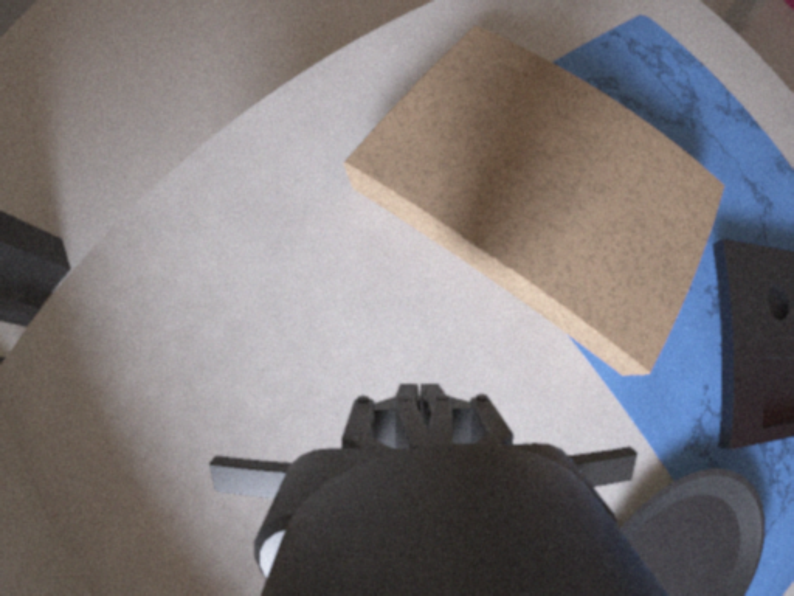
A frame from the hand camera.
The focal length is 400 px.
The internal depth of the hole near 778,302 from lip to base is 0.8 cm.
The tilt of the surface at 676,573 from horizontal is 0°.
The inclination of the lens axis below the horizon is 78°.
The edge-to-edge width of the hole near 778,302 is 2.9 cm.
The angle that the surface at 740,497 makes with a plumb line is 58°.
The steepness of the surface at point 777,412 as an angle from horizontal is 0°.
